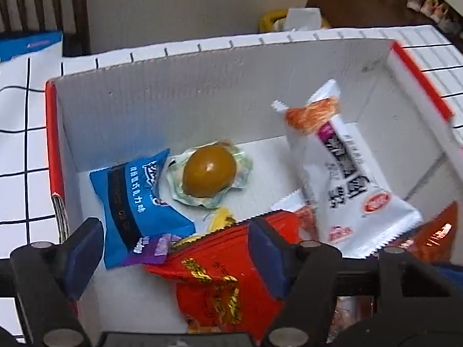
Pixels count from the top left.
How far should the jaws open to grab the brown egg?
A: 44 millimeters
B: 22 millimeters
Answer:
A
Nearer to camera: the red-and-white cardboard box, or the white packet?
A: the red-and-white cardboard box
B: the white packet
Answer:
B
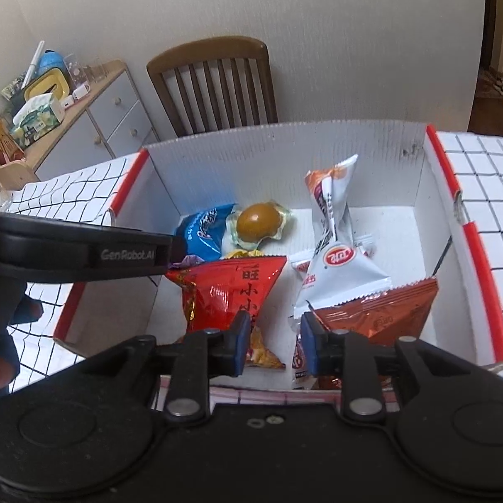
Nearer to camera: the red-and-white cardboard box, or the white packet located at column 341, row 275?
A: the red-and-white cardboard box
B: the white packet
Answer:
B
